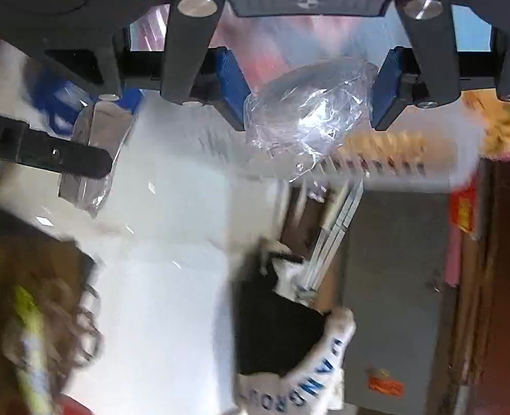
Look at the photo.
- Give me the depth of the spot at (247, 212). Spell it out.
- five feet
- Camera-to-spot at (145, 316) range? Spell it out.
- three feet
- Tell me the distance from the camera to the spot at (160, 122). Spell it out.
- three feet
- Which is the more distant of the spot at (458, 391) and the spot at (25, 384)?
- the spot at (458, 391)
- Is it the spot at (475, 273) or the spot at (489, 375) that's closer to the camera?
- the spot at (489, 375)
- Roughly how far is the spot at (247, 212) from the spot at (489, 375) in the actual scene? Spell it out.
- six feet
